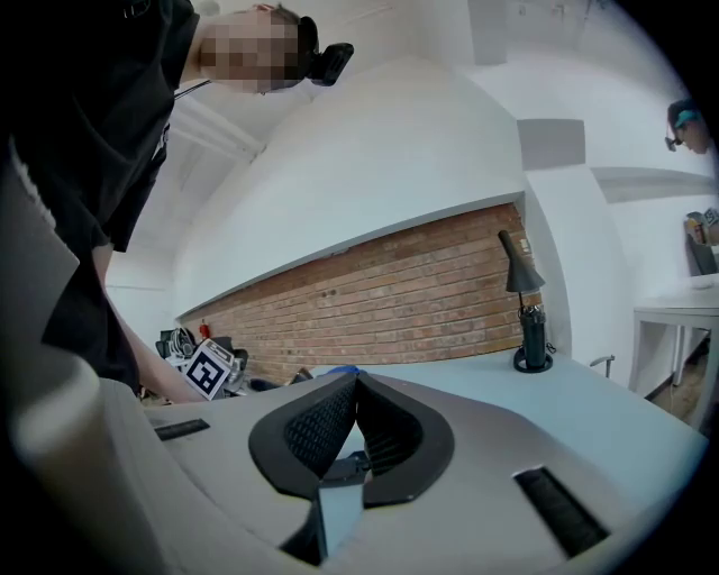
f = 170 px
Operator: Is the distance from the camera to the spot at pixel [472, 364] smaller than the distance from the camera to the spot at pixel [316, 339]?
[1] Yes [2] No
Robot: 1
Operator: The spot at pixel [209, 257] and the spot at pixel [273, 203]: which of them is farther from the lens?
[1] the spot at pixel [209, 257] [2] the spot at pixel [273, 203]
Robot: 1
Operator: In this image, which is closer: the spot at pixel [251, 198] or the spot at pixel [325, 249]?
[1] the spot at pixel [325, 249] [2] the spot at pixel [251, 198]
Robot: 1
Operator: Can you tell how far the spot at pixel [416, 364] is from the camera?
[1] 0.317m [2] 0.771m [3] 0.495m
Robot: 2
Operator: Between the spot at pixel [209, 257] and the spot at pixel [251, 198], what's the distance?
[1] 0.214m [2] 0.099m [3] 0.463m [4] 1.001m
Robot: 4
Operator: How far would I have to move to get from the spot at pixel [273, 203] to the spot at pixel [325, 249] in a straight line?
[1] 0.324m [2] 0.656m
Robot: 2
